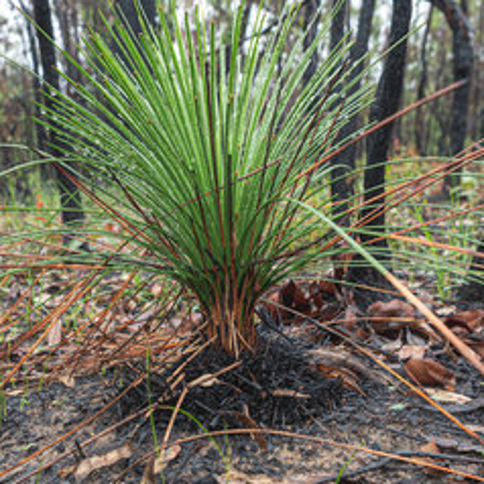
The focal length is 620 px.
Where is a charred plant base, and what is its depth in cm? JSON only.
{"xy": [243, 387], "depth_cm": 100.4}
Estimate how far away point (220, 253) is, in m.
0.940
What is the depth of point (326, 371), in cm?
108.7
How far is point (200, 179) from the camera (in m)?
0.912
